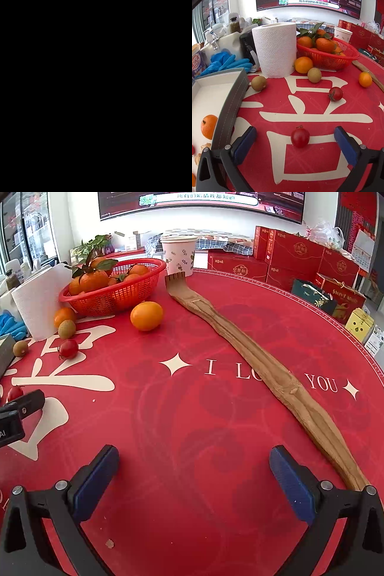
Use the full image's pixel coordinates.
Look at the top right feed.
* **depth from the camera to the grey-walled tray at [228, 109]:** 10.5 cm
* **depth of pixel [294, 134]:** 9.1 cm
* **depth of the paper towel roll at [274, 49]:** 13.3 cm
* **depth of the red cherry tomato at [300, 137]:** 8.8 cm
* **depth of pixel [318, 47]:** 16.0 cm
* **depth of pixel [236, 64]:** 18.0 cm
